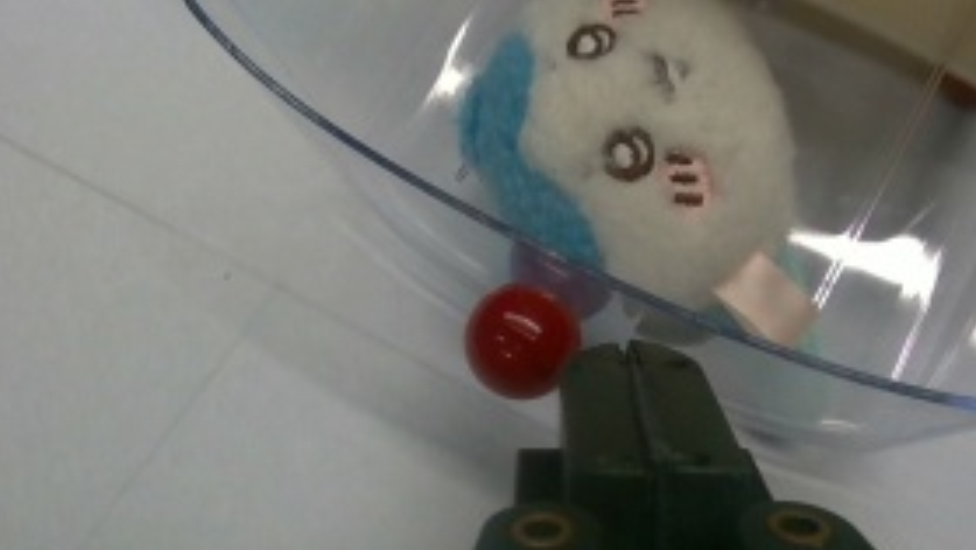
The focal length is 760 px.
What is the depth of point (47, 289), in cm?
15.6
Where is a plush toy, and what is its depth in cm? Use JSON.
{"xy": [624, 141], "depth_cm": 12.0}
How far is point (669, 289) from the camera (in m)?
0.124
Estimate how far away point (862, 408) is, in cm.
14.5
